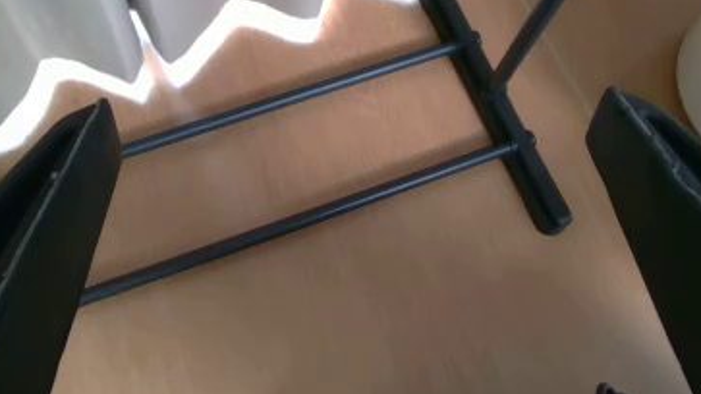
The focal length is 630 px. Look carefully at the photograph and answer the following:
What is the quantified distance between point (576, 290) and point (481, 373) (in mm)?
164

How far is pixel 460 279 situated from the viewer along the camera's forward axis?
813 mm

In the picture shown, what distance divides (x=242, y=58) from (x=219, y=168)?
174 mm

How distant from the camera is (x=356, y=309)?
31.04 inches

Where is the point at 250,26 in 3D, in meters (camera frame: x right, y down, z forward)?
(-0.148, -0.251, 0.903)

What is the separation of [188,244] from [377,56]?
0.38 m

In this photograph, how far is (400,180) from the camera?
833 mm

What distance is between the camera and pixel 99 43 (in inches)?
29.24

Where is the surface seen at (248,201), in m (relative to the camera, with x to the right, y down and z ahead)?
(-0.134, 0.006, 0.818)

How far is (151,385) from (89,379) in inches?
2.84

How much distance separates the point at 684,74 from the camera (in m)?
0.90

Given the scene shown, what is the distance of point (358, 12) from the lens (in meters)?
0.93

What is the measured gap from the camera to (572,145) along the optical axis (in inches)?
34.95

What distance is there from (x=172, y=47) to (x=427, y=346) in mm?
498

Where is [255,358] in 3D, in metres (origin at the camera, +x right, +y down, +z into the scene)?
(-0.113, 0.190, 0.758)

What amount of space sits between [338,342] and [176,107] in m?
0.38

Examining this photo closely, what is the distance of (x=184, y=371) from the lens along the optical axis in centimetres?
74.5

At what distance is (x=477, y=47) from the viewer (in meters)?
0.89

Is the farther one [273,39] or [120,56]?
[273,39]
